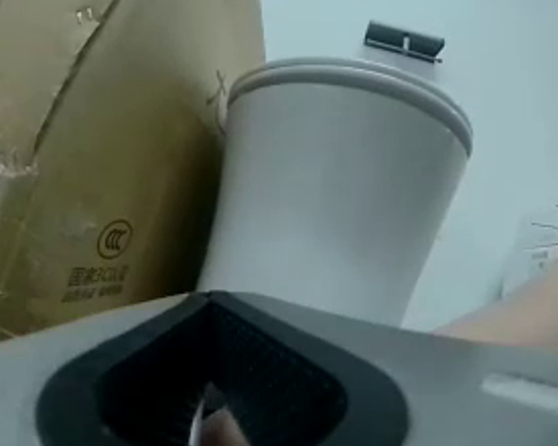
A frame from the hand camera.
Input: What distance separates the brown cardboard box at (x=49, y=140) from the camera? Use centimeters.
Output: I'd say 16.4 centimeters.
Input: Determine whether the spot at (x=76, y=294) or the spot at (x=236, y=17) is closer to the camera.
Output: That would be the spot at (x=76, y=294).
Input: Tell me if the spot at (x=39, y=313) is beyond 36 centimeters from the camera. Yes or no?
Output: no
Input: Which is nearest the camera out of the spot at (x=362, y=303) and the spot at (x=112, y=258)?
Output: The closer one is the spot at (x=112, y=258).
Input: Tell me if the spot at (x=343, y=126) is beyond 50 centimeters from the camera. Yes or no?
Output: no
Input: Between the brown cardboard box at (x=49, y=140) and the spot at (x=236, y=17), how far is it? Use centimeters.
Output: They're about 38.0 centimeters apart.
